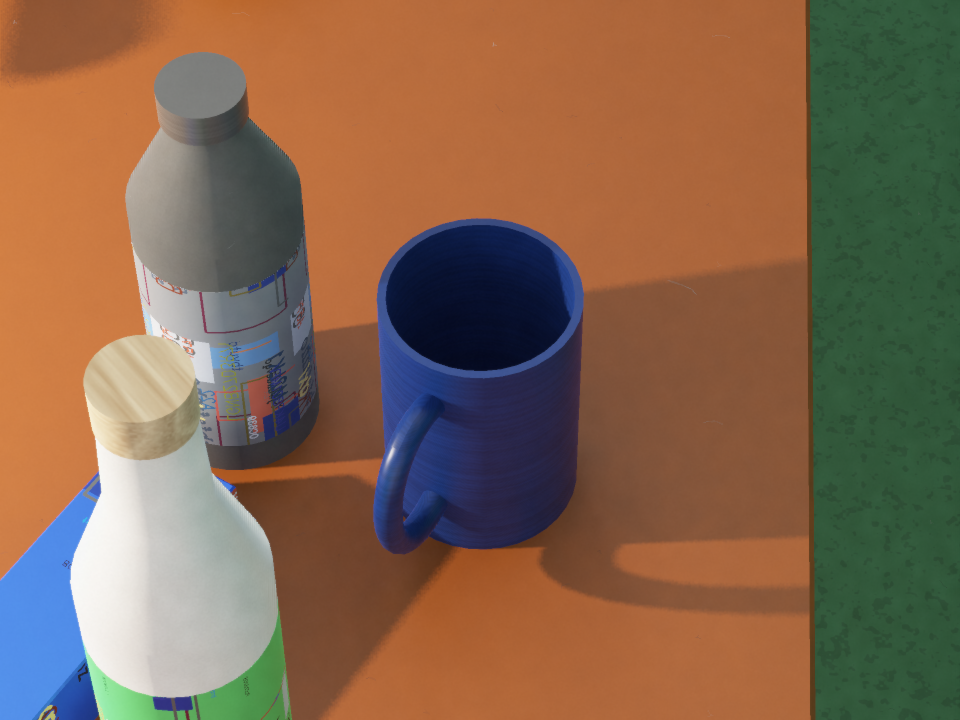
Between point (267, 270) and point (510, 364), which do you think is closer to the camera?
point (267, 270)

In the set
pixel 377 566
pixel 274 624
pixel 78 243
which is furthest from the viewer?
pixel 78 243

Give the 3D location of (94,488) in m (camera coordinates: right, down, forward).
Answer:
(-0.135, 0.045, 0.939)

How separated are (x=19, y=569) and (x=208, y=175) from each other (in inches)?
6.04

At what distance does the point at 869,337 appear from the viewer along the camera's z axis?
202.5cm

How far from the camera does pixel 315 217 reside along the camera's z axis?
1065mm

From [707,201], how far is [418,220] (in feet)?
0.38

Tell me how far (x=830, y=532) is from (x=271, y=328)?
1.04m

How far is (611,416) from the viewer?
3.293 feet

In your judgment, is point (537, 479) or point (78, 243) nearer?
point (537, 479)

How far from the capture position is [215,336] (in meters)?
0.93

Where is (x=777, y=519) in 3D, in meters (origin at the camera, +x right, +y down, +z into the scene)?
(0.108, 0.058, 0.975)

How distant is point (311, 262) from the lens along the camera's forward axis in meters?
1.05

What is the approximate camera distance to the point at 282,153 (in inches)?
35.93

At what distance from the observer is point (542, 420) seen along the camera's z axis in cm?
91.8

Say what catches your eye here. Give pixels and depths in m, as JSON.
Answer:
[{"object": "mug", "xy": [477, 421], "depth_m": 0.907}]

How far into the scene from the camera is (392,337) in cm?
89.9

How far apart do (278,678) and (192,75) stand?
0.652 feet
